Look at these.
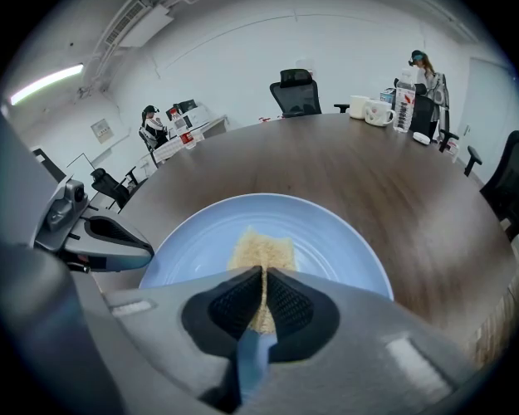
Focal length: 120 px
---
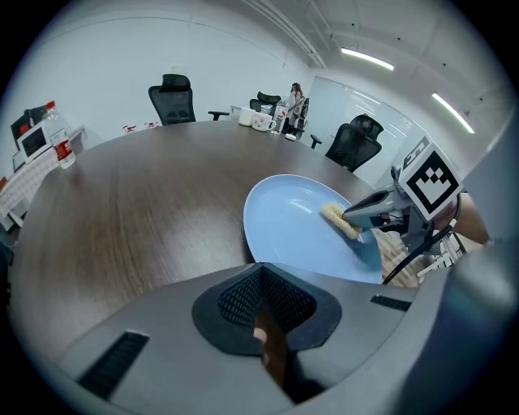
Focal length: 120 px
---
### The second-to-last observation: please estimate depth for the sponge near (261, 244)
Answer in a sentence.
The camera is separated from the sponge near (261, 244) by 12.8 cm.

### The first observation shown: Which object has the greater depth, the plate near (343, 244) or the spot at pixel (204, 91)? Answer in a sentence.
Comparing how far the plate near (343, 244) and the spot at pixel (204, 91) are from the camera, the farther is the spot at pixel (204, 91).

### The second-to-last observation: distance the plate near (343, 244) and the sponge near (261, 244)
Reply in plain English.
Straight-line distance, the plate near (343, 244) to the sponge near (261, 244): 8.1 cm.

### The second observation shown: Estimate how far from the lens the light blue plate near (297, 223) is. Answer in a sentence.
Looking through the camera, the light blue plate near (297, 223) is about 20.6 cm away.

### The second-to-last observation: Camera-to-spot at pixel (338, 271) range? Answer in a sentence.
The z-distance from the camera to the spot at pixel (338, 271) is 9.9 cm.

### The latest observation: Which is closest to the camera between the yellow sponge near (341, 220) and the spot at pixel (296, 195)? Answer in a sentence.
From the camera's viewpoint, the closer of the yellow sponge near (341, 220) and the spot at pixel (296, 195) is the yellow sponge near (341, 220).

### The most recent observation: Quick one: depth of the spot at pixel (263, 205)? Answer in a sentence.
From the lens, the spot at pixel (263, 205) is about 20.8 cm away.

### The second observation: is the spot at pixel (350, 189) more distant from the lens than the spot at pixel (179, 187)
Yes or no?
yes

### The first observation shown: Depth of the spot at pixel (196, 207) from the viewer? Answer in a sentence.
Along the camera's viewing axis, the spot at pixel (196, 207) is 23.7 cm out.

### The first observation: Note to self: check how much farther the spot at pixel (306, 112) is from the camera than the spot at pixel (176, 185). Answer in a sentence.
The front-to-back separation from the spot at pixel (176, 185) back to the spot at pixel (306, 112) is 84.4 cm.

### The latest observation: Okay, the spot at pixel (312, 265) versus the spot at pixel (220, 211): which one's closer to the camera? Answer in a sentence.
Between the spot at pixel (312, 265) and the spot at pixel (220, 211), the one closer to the camera is the spot at pixel (312, 265).

